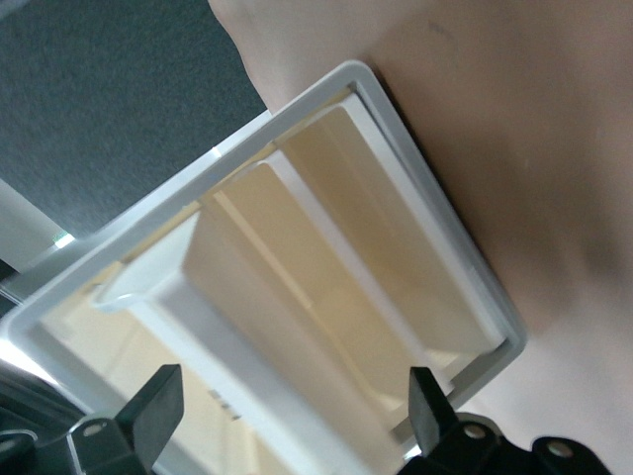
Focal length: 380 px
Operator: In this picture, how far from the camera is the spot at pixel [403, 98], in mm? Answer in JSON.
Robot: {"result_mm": 253}
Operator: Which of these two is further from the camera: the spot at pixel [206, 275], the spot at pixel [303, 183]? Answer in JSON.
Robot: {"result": "spot at pixel [303, 183]"}
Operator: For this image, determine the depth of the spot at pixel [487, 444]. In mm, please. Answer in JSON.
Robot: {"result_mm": 98}
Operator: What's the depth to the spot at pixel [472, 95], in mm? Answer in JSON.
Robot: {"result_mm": 191}
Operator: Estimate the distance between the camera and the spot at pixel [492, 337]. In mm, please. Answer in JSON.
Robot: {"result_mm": 336}
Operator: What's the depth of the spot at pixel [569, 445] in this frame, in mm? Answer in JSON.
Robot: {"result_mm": 93}
